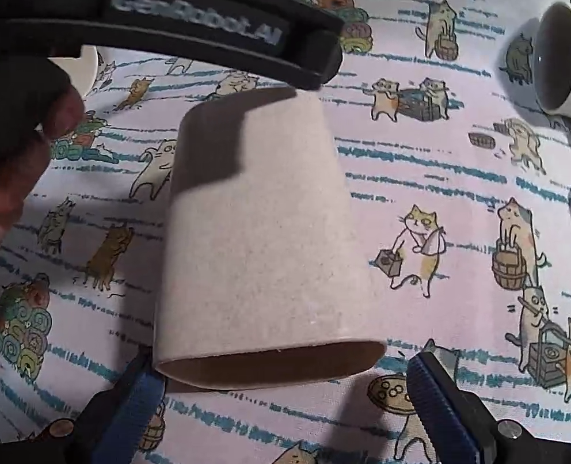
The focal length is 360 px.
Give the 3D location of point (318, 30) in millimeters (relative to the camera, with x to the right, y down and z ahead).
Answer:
(8, -50, 77)

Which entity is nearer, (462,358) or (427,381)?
(427,381)

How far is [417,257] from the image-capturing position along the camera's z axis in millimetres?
153

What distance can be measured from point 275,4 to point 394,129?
14.2cm

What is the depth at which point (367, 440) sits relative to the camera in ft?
0.387

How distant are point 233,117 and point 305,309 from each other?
77 mm

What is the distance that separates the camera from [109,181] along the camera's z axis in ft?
0.687

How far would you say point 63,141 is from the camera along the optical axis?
0.238 m

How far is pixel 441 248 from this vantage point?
153 mm

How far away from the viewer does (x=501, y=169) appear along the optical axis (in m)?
0.169

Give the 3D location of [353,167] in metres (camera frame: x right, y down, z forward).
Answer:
(0.036, -0.035, 0.184)

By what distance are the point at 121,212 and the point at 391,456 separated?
192 millimetres

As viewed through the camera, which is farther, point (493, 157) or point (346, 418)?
point (493, 157)

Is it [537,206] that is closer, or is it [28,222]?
[537,206]

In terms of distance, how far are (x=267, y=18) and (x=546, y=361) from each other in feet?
0.548

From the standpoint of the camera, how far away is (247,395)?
5.33 inches

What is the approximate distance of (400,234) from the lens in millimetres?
161

